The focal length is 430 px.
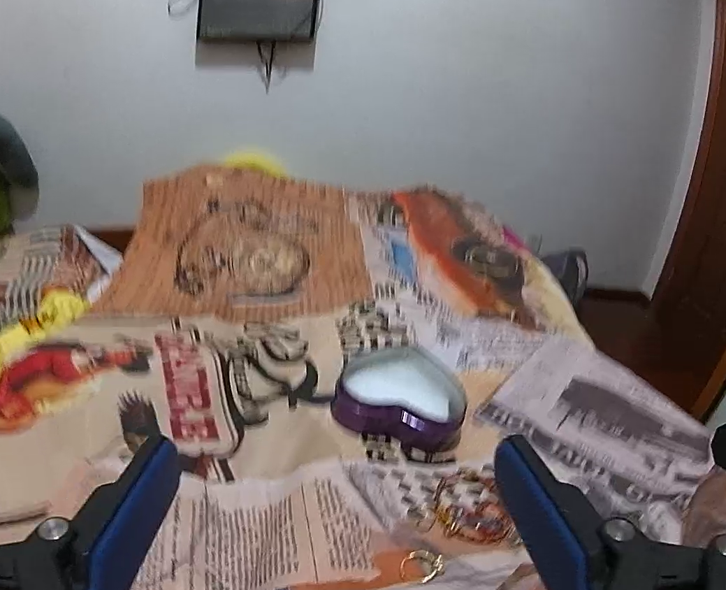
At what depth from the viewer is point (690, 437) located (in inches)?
12.13

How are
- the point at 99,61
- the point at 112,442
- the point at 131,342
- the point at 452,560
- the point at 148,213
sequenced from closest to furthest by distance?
1. the point at 452,560
2. the point at 112,442
3. the point at 131,342
4. the point at 148,213
5. the point at 99,61

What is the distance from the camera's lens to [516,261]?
826mm

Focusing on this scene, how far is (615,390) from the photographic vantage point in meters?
0.39

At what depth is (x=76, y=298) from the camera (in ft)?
1.83

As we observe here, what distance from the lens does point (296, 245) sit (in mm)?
707

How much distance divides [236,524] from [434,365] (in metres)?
0.20

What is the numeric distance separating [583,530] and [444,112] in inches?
64.17

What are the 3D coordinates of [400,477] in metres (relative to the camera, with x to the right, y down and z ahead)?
(0.026, 0.122, 0.270)

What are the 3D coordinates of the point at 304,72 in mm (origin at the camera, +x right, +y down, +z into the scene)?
(-195, -787, 1359)

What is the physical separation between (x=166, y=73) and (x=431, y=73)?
0.95 meters

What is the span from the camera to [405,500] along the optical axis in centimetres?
25.2

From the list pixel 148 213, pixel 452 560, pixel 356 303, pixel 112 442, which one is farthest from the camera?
pixel 148 213

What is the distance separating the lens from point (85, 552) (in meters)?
0.06

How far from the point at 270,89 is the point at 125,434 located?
4.559ft

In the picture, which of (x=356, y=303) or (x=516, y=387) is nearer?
(x=516, y=387)

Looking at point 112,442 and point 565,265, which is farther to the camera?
point 565,265

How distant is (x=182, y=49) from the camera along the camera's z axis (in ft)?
4.05

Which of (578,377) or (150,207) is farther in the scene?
(150,207)

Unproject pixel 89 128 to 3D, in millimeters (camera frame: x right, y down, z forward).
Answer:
(-1007, -648, 1282)

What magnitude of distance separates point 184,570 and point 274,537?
58 mm

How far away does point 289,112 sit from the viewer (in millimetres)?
1422

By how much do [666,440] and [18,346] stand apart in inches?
30.34
